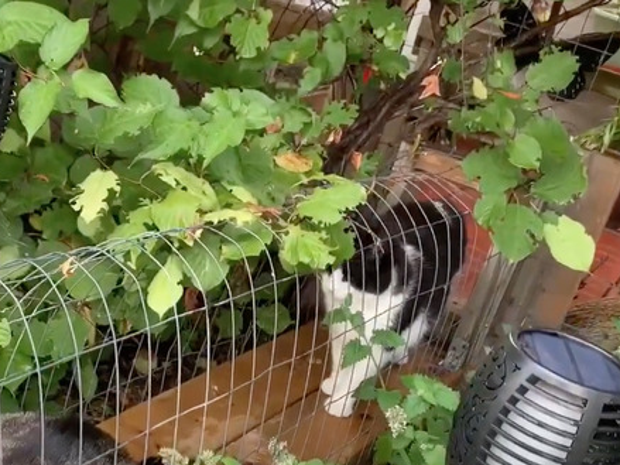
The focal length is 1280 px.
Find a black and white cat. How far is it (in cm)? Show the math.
Location: (391, 289)
Endpoints: (326, 410), (437, 201)
Apparent size = sqrt((437 - 326)^2 + (410 - 201)^2) = 237 px
Real size ≈ 31.3 cm
Depth = focal length * real size / apparent size = 1280 * 31.3 / 237 = 169.0 cm
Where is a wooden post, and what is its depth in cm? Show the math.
Location: (550, 276)
Endpoints: (500, 334), (619, 160)
Apparent size = sqrt((619 - 500)^2 + (334 - 160)^2) = 211 px
Real size ≈ 29.0 cm
Depth = focal length * real size / apparent size = 1280 * 29.0 / 211 = 175.9 cm
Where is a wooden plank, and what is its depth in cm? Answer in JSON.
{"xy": [301, 444], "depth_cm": 164.0}
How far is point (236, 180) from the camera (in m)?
1.366
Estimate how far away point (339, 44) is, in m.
1.588
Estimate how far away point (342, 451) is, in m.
1.625
